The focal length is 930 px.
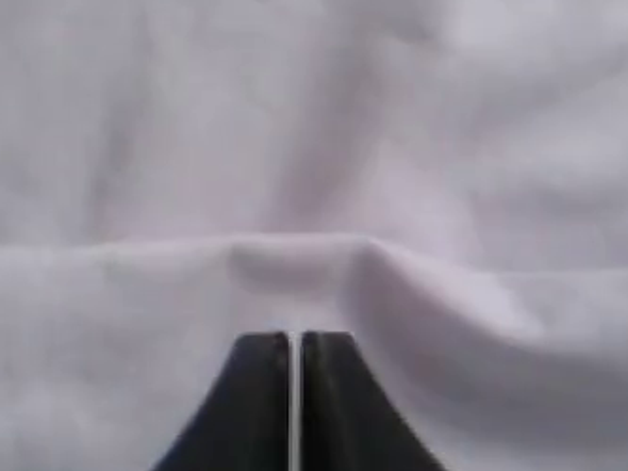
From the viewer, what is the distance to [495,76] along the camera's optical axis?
0.181m

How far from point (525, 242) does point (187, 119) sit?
0.246 ft

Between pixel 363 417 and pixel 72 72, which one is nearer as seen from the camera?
pixel 363 417

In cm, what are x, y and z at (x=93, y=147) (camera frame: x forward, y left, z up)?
(16.8, 4.0, 1.6)

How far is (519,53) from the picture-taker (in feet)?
0.592

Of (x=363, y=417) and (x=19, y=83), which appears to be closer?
(x=363, y=417)

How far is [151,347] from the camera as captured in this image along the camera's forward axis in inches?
6.88

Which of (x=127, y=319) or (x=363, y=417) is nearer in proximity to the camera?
(x=363, y=417)

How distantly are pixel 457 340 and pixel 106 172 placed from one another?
7.6cm

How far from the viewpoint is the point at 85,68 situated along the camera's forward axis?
0.165 m

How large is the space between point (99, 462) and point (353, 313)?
0.055 meters

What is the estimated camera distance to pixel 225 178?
0.577 feet

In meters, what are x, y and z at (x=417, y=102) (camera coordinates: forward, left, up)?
(0.179, -0.020, 0.026)

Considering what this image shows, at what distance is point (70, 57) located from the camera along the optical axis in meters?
0.163

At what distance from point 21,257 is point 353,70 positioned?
7.1 cm

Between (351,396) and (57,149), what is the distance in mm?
90

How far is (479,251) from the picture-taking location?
0.192 m

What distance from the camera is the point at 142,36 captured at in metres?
0.166

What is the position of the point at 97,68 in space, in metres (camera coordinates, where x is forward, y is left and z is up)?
(0.165, 0.039, 0.030)

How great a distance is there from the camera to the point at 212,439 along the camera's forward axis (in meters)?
0.090

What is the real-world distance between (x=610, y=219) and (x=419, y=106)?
0.167 feet
